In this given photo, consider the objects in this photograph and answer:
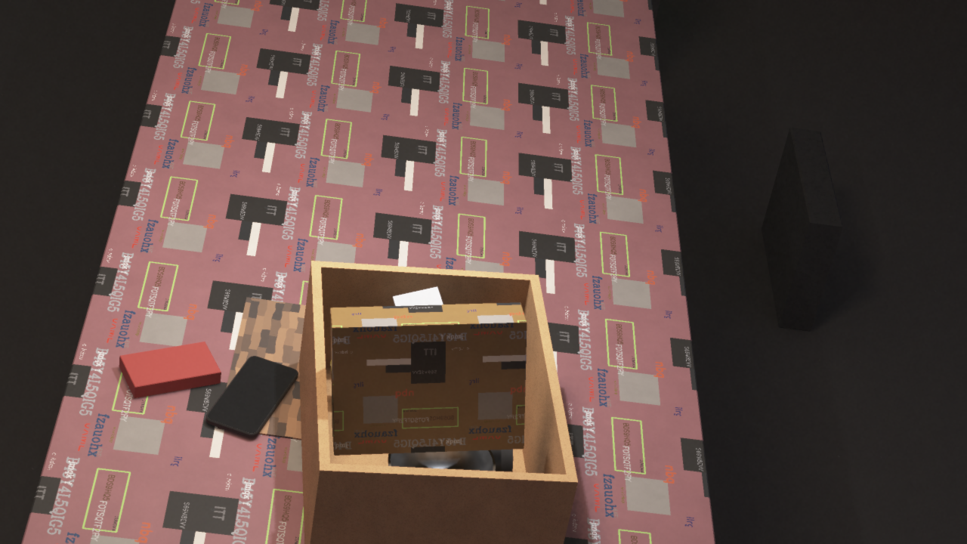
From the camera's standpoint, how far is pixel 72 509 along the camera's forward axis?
7.877 ft

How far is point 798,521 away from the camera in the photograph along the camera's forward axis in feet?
13.059

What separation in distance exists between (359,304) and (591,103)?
2.844 feet

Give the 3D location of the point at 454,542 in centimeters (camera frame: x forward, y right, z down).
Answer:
(235.5, -3.4, 31.9)

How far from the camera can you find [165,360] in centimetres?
261.8

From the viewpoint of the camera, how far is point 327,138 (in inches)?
123.61

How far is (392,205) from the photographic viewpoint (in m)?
3.018

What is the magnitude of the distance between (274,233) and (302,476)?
524 mm

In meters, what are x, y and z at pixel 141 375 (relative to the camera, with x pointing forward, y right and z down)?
(2.586, -0.443, 0.135)

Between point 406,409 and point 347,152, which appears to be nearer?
point 406,409

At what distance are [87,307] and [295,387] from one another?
1661mm

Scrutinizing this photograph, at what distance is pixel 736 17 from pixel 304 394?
132.94 inches

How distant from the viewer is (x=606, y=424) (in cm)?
267.7

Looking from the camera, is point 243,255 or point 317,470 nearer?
point 317,470

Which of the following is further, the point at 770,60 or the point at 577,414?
the point at 770,60

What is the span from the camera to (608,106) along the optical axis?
131.78 inches

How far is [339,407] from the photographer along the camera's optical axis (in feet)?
7.795
